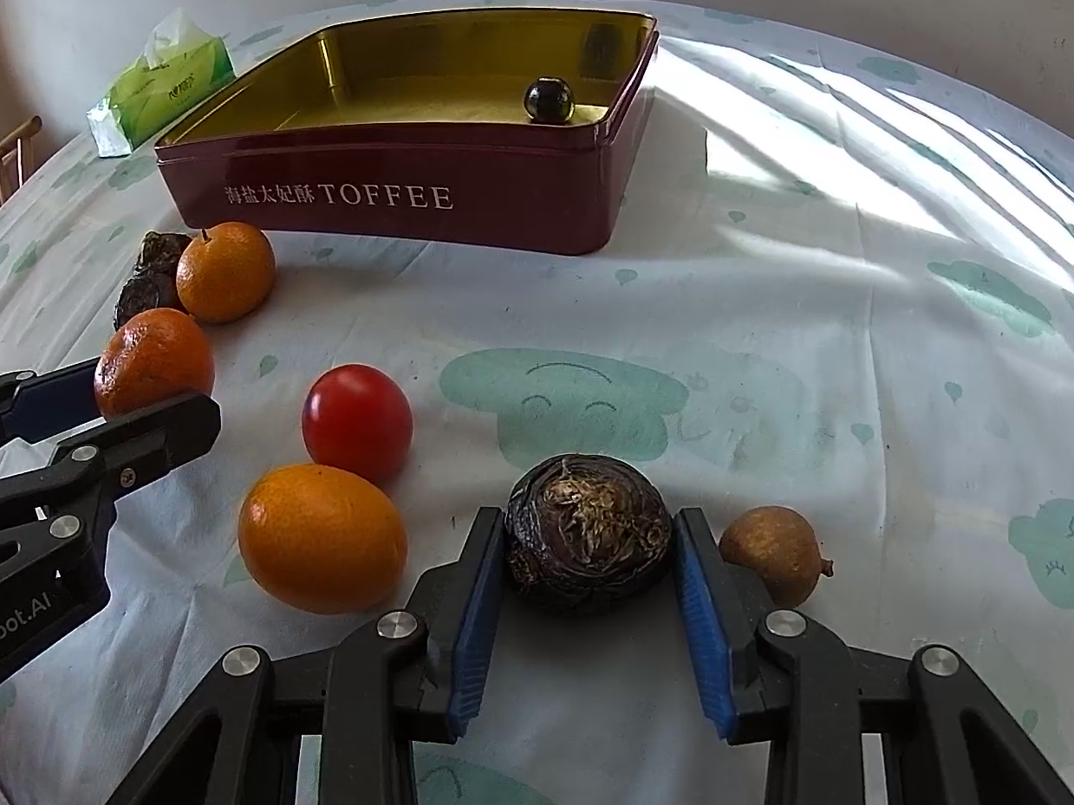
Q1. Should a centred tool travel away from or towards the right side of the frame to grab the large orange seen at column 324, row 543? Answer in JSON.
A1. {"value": "away from"}

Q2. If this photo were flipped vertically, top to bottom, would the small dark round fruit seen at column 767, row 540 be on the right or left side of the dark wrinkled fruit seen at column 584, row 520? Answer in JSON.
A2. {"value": "right"}

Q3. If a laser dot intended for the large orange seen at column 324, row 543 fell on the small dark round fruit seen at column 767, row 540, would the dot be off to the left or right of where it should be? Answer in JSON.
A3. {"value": "right"}

